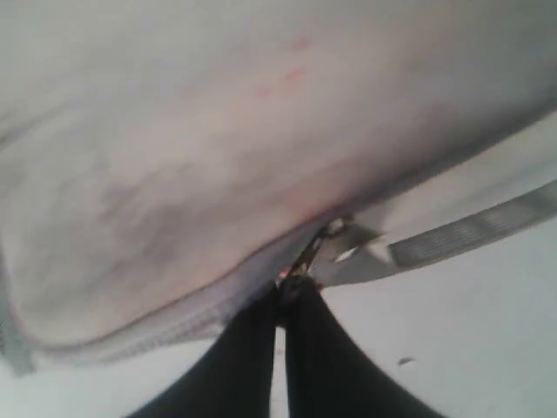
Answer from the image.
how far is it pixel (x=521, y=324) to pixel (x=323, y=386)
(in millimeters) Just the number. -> 290
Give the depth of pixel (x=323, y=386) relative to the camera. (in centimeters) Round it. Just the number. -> 7
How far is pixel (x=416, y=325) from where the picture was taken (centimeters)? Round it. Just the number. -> 30
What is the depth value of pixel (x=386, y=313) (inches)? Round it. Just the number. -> 12
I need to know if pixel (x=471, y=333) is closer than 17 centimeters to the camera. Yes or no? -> No.
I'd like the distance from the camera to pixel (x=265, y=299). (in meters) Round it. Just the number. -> 0.10
